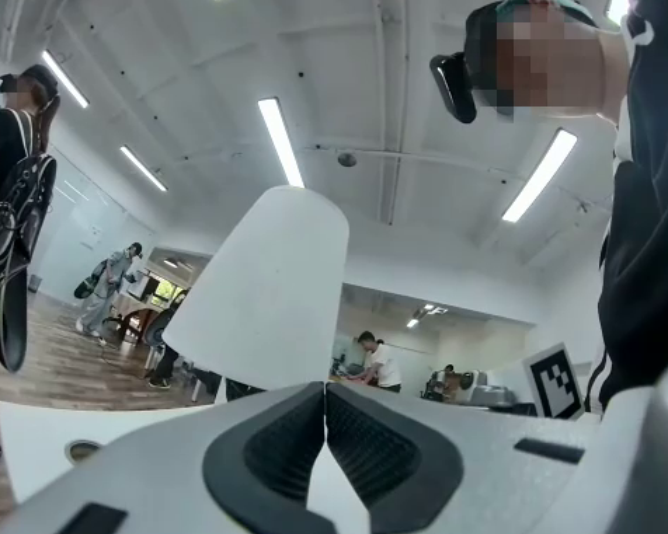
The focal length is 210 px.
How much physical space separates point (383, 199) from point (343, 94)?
1541mm

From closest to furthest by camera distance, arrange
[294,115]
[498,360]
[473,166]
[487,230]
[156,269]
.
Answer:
1. [473,166]
2. [294,115]
3. [487,230]
4. [498,360]
5. [156,269]

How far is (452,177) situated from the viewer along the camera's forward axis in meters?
2.509

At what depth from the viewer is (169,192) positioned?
435.1 cm

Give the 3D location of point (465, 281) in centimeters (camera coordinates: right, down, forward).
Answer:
(204.7, 19.3, 302.2)

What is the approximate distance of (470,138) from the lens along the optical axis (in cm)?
197.0

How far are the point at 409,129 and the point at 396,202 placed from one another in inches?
45.32

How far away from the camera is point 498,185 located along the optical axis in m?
2.298

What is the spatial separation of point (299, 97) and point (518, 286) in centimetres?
414.8

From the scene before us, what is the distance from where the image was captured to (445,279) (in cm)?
308.4

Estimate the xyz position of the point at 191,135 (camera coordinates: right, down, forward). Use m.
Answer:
(-2.441, -2.355, 2.979)

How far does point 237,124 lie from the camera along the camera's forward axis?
2.697 m

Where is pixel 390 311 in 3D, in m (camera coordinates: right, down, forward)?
(1.625, 1.268, 5.846)

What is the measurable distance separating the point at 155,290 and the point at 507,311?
5.775 meters

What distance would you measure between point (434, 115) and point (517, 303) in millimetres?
2931

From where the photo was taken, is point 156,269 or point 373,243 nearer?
point 373,243

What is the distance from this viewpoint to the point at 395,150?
2.337m

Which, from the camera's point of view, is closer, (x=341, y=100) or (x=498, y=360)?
(x=341, y=100)

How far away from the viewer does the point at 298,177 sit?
92.73 inches

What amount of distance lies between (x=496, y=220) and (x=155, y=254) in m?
7.926

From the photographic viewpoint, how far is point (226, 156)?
8.992 ft

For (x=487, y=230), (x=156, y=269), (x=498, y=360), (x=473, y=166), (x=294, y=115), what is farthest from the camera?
(x=156, y=269)

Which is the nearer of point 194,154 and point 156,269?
point 194,154
